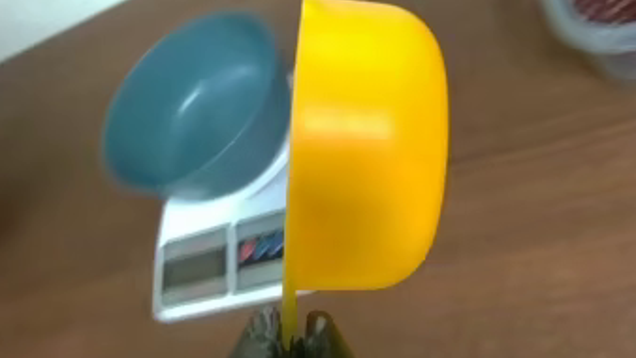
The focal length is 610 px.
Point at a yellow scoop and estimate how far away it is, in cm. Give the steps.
Pixel: (369, 80)
Opposite edges: (361, 289), (375, 5)
Size in pixels = √((375 - 361)² + (289 - 5)²) = 284 px
Real size ≈ 5.0 cm
Distance from the camera = focal length · real size / size in pixels = 610 · 5.0 / 284 = 10.7 cm
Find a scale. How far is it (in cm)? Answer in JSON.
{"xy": [219, 251], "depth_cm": 48.4}
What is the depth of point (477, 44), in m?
0.50
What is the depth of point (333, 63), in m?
0.10
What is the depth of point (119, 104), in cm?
52.6
